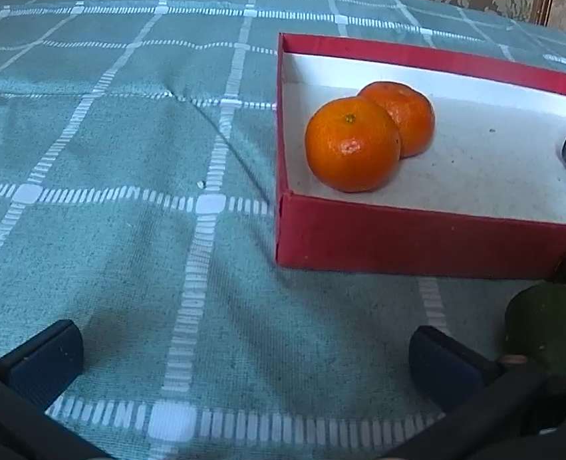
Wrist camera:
camera depth of the surface at (270, 146) (mm):
258
camera distance the surface at (120, 94) minus the teal checked tablecloth at (27, 160) (mm):
66
the surface at (166, 229) camera distance (mm):
200
